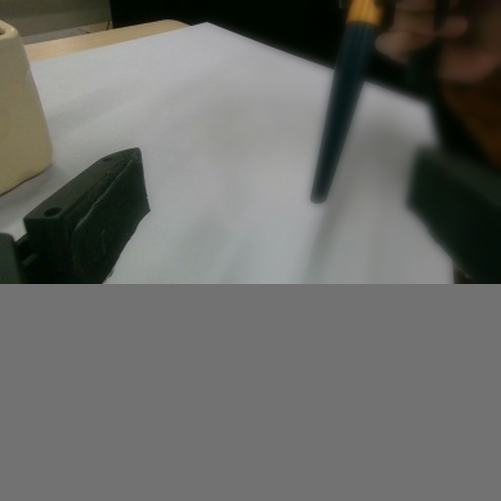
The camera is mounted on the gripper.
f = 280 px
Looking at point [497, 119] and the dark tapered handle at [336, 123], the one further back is point [497, 119].
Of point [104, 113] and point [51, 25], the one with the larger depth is point [51, 25].
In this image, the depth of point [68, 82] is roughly 12.8 inches.
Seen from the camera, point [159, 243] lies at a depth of 7.6 inches.
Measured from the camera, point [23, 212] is 7.5 inches away.
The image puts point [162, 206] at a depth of 8.6 inches.
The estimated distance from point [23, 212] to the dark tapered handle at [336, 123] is 8.5 inches.
